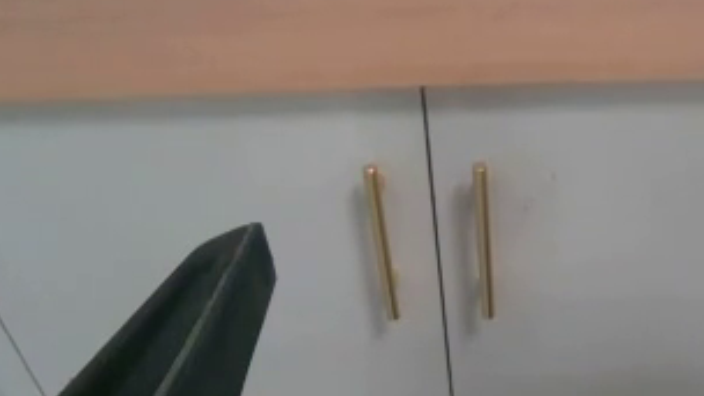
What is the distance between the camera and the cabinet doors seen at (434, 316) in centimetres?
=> 67.4 centimeters
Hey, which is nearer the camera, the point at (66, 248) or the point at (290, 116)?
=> the point at (290, 116)
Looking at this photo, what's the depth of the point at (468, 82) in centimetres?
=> 53.4 centimeters
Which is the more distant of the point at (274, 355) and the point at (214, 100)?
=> the point at (274, 355)
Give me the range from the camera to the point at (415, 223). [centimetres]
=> 61.9 centimeters
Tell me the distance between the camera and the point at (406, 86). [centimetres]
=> 54.3 centimeters
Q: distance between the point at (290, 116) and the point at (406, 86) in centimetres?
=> 9.2 centimeters
